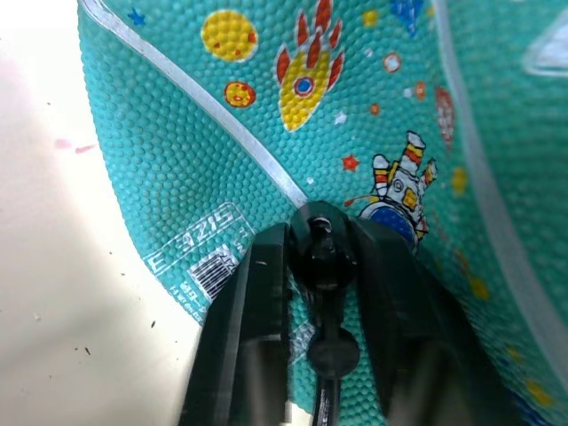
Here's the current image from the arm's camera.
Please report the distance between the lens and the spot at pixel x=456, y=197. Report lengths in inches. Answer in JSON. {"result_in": 2.9}
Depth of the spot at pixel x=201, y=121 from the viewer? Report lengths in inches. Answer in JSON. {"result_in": 3.6}
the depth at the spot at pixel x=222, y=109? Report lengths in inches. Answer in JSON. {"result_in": 3.6}
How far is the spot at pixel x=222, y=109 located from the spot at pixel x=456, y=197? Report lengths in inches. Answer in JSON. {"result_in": 2.4}
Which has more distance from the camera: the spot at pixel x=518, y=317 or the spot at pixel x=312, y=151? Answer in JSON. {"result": "spot at pixel x=312, y=151"}
